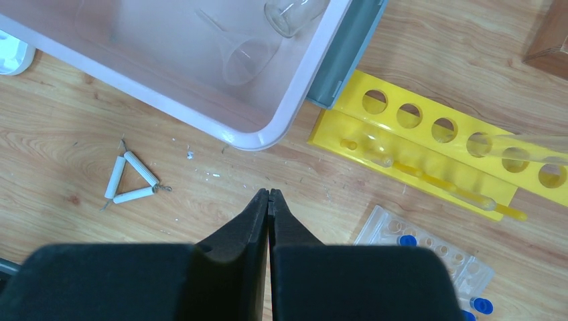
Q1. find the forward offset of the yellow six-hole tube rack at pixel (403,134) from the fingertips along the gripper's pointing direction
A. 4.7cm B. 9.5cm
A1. B. 9.5cm

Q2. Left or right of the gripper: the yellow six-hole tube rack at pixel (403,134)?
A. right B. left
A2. A. right

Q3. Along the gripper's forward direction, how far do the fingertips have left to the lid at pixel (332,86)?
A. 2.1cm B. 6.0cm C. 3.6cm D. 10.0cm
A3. D. 10.0cm

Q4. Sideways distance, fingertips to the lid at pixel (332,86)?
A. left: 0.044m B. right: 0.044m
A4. B. right: 0.044m

